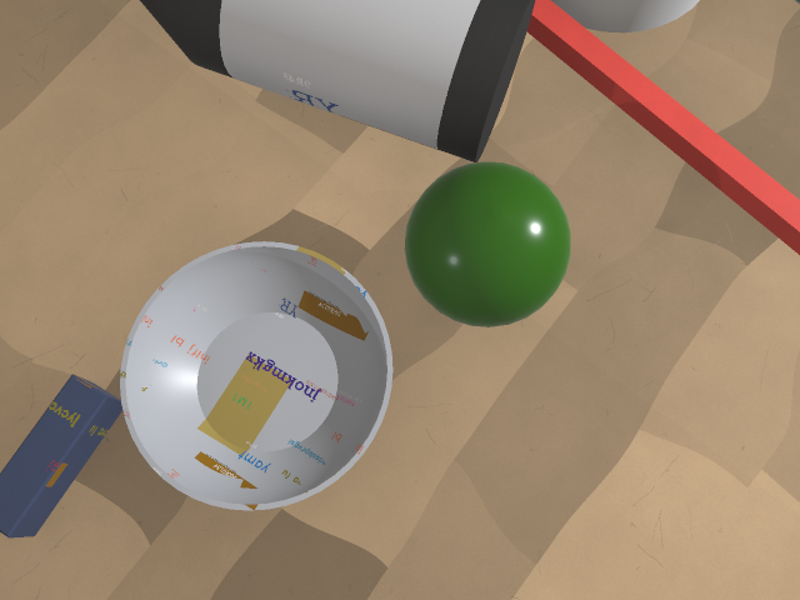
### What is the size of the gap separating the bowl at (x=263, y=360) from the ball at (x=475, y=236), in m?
0.015

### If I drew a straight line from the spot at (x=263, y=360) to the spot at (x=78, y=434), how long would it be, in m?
0.065

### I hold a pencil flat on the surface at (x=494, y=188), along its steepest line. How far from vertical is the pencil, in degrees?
70

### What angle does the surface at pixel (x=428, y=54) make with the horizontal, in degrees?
34

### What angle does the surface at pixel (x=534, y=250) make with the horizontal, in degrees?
36

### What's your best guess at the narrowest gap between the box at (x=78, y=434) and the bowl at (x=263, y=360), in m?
0.009

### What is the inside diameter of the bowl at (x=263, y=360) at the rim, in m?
0.086

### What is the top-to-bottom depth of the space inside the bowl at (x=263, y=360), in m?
0.021

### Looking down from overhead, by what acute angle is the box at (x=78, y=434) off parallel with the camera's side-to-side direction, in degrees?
59

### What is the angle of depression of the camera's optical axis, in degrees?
74

